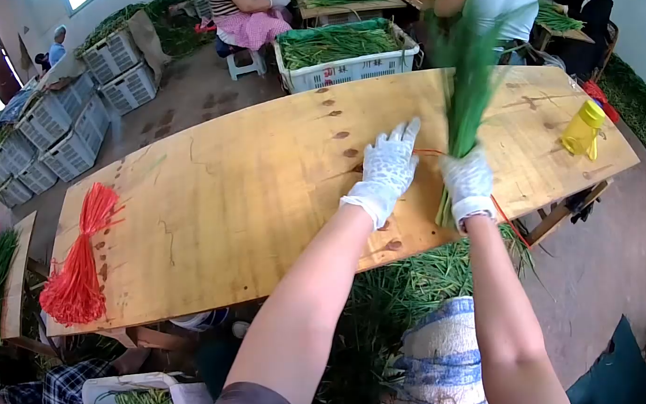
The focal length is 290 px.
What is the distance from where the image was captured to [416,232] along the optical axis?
0.438 m

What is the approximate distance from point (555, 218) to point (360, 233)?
0.925 m

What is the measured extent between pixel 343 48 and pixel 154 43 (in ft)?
6.694

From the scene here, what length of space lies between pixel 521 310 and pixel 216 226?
1.595ft

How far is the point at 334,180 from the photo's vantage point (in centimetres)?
51.3

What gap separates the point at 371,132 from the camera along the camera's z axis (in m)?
0.569

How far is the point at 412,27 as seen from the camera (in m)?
1.345

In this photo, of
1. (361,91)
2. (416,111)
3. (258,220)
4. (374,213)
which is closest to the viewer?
(374,213)

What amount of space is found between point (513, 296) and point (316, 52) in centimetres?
149.4

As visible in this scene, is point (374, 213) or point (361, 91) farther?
point (361, 91)

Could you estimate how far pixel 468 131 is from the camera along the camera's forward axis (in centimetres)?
39.8

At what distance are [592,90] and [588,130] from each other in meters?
1.519

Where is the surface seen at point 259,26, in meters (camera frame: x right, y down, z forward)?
(-0.426, -1.092, 1.542)

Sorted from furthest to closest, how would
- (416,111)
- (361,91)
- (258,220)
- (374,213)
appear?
(361,91), (416,111), (258,220), (374,213)

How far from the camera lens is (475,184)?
0.355m

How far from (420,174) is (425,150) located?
0.197 feet

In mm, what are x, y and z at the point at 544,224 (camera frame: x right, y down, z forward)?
(828, 76, 850)

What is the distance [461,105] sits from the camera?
0.404 meters

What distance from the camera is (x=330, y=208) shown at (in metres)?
0.484

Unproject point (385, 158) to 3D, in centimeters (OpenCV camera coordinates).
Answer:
(9.4, -6.8, 43.3)

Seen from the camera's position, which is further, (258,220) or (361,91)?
(361,91)

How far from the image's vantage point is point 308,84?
129.1cm

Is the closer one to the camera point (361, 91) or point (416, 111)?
point (416, 111)
